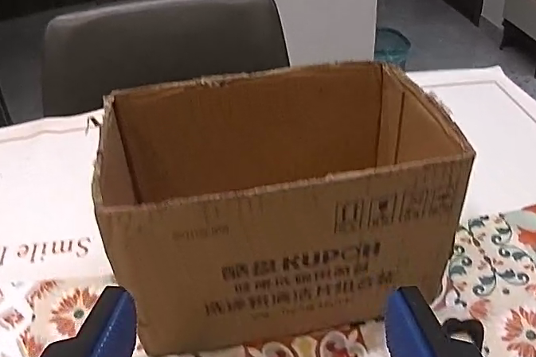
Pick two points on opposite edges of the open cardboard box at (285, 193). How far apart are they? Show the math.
Real span ≈ 20.7 cm
Edge pixels: (269, 70), (305, 334)
Apparent span = √((305 − 269)² + (334 − 70)²) = 266 px
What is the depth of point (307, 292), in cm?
32.4
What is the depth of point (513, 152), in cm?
53.2
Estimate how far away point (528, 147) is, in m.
0.539
